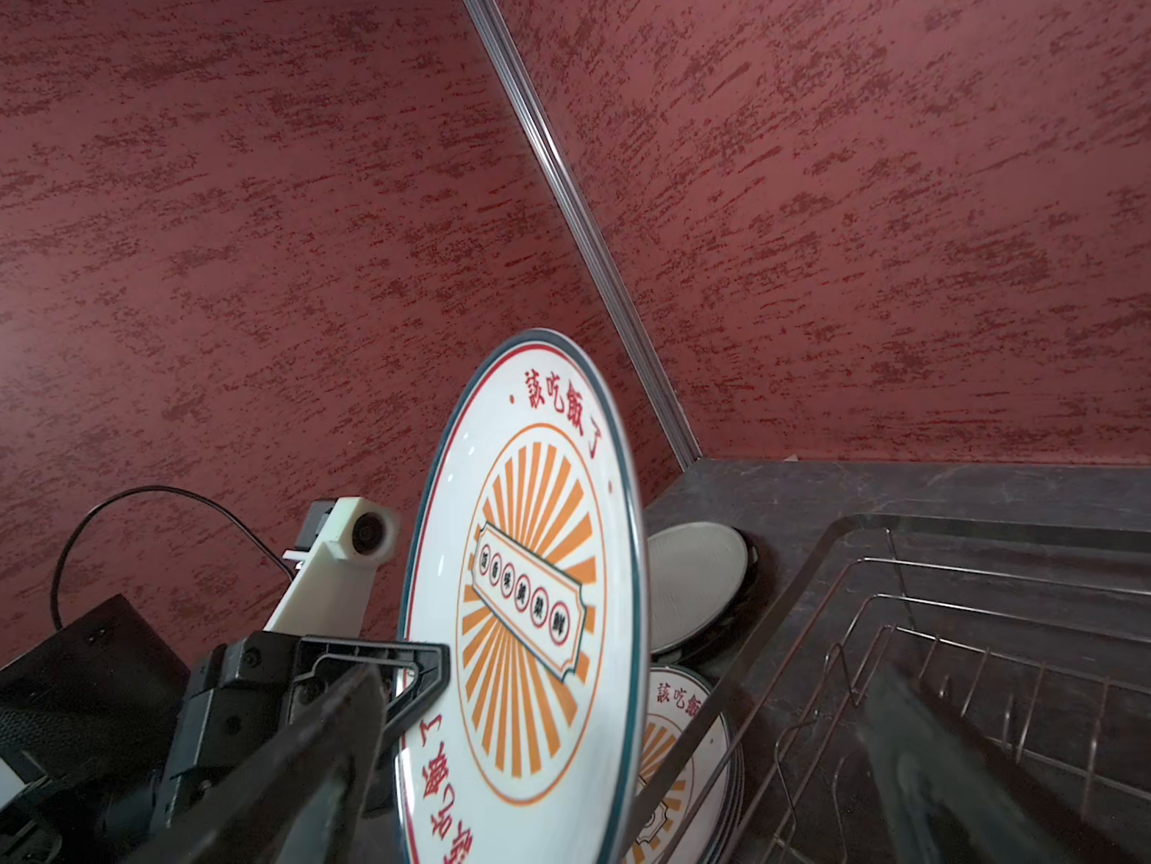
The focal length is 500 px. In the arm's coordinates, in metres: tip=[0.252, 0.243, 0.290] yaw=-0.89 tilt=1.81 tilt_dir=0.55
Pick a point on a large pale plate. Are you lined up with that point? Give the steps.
Large pale plate: at (525, 580)
Spot straight below the gripper: (648, 760)
Offset right in the image ≈ -0.033 m
Offset up in the image ≈ 0.072 m
Image right, in the arm's axes = (cos(yaw), sin(yaw)) = (cos(-0.89), sin(-0.89)) = (0.629, -0.777)
Image up, in the arm's axes = (-sin(yaw), cos(yaw)) = (0.777, 0.629)
Move = offset right × image right + offset up × image up = -0.033 × (0.629, -0.777) + 0.072 × (0.777, 0.629) = (0.035, 0.071) m
New position = tip + move = (0.252, 0.243) + (0.035, 0.071) = (0.287, 0.314) m
Distance to move = √(0.035² + 0.071²) = 0.079 m
Lined up (within 0.02 m)? 0.079 ≥ 0.02, so no
